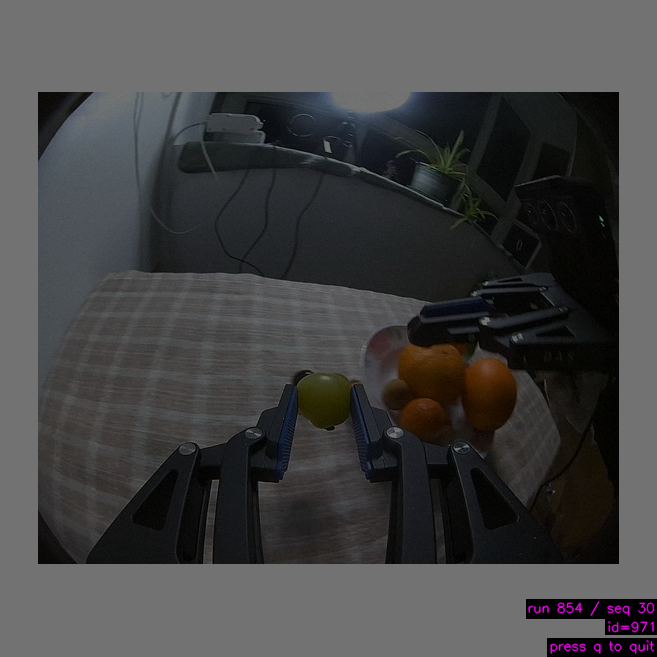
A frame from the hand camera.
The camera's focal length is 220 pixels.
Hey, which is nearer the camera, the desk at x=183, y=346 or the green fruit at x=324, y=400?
The green fruit.
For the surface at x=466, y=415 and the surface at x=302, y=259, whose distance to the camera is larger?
The surface at x=302, y=259.
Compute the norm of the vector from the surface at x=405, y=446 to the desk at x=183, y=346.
About 20.1cm.
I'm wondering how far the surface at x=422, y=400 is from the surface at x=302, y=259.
About 51.4cm.
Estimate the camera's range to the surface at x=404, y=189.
About 48.8cm.
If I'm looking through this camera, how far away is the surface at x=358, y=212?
About 51.6cm.
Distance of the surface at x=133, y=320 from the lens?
About 17.8cm.
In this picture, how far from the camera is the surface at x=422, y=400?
About 16.7cm.
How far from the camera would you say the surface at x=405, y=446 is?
About 6.9cm.
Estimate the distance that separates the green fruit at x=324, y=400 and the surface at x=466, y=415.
About 16.3cm.
